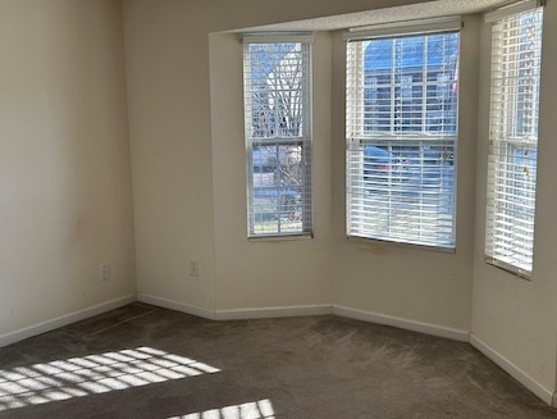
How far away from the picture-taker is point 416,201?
4.01m

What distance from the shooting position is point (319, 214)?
4377 millimetres

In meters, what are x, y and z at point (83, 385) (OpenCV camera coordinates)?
(-1.11, 0.99, 3.37)

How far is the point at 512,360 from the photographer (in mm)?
3452

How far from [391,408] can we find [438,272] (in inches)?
46.7

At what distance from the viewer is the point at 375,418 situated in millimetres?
2983

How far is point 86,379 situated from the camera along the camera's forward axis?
3.44m

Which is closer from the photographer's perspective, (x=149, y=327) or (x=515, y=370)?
(x=515, y=370)

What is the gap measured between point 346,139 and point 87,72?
6.44ft

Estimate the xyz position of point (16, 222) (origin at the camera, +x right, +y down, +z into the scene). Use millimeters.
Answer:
(-1782, 87, 4000)

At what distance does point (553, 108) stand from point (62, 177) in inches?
126

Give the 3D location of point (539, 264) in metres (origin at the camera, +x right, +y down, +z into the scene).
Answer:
(1.35, 0.28, 3.16)

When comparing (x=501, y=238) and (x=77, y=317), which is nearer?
(x=501, y=238)

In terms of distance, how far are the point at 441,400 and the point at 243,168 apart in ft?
6.74

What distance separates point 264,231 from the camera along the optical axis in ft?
14.5

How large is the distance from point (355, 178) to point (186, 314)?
1641mm

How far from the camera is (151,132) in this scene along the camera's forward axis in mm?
4564

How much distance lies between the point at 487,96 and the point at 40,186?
3003 mm

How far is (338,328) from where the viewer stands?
4.19 m

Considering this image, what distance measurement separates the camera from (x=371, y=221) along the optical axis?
4.23 m

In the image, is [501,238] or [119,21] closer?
[501,238]
